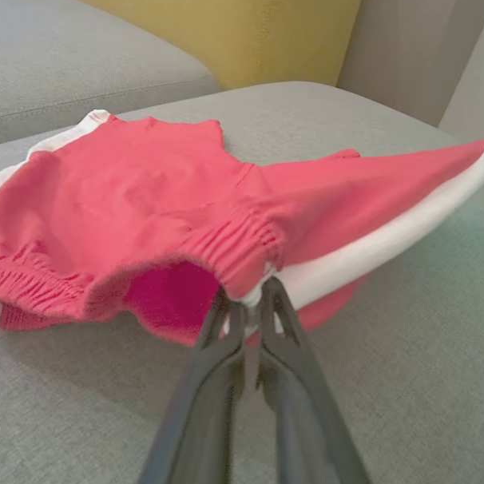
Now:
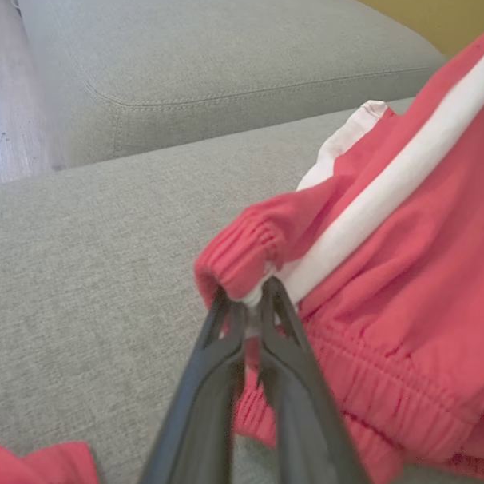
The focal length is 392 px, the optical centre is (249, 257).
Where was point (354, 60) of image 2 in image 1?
[118, 78]
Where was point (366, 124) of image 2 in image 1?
[86, 128]
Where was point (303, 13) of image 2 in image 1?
[72, 41]
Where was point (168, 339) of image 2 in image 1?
out of view
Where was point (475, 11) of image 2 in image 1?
[224, 31]
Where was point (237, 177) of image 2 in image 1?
out of view
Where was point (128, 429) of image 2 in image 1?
out of view
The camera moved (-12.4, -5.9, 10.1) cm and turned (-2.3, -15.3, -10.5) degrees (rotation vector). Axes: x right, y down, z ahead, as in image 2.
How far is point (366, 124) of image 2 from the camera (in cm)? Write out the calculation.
Match in image 1: (86, 128)
Lens distortion: small
With the camera's turn undone = (86, 128) rotated by (2.3, 15.3, 10.5) degrees = (223, 102)
Shift in x = 223 − 366 = -143 px
Pixels from centre = 223 − 249 = -26 px
Depth = (focal length × move right − pixels from centre × move ahead) / shift = (392 × (-12.4) − (-26) × 10.1) / (-143) = (-4860.8 − (-262.6)) / (-143) = -4598.2 / (-143) = 32.2 cm
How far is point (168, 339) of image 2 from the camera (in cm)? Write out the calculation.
Match in image 1: out of view, so can't triangulate
Estimated depth ≈ 16.1 cm
